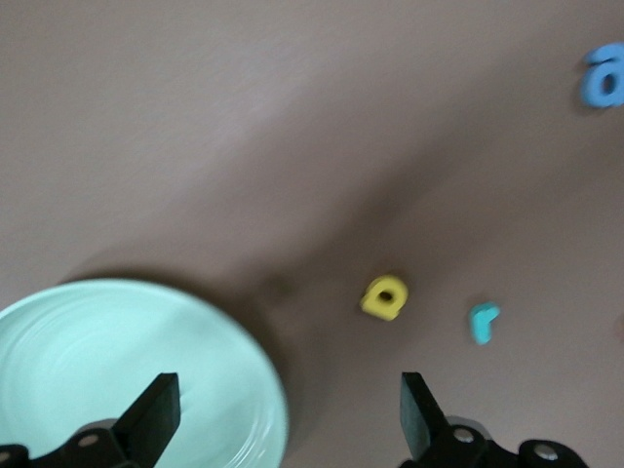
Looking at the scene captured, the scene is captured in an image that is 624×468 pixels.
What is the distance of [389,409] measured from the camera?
27.1cm

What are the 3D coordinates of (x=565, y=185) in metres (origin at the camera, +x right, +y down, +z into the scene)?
(0.158, -0.033, 0.236)

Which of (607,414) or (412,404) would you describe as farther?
(607,414)

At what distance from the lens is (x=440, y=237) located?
23.9 cm

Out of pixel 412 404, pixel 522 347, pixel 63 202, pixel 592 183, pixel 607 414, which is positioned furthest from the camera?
pixel 607 414

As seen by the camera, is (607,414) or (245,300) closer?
(245,300)

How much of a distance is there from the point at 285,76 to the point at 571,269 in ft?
0.733

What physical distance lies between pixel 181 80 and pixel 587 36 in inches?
9.02

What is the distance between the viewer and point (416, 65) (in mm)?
211

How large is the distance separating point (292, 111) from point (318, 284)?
4.16 inches

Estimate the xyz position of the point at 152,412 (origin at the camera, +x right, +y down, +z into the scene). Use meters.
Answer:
(-0.054, 0.058, 0.125)

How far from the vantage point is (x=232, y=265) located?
233 mm

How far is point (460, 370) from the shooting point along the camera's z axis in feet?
0.875

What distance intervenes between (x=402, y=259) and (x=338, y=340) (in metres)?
0.069

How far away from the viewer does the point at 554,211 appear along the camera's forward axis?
0.787 feet

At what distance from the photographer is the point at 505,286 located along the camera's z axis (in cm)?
25.2

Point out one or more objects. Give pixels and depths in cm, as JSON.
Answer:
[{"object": "green plate", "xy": [108, 366], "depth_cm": 23.8}]

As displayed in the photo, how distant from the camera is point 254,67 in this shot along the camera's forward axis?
0.673 ft
